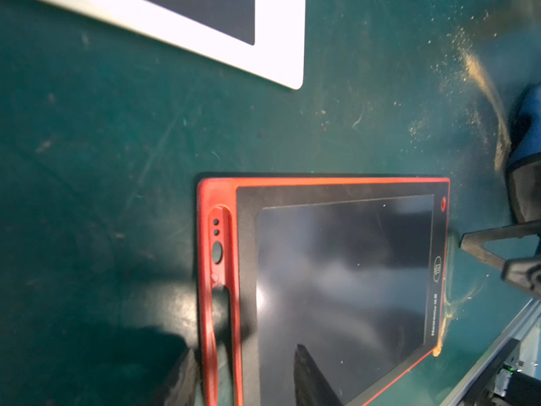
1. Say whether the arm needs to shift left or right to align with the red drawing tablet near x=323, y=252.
Right.
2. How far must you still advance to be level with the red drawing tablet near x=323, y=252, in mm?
~41 millimetres.
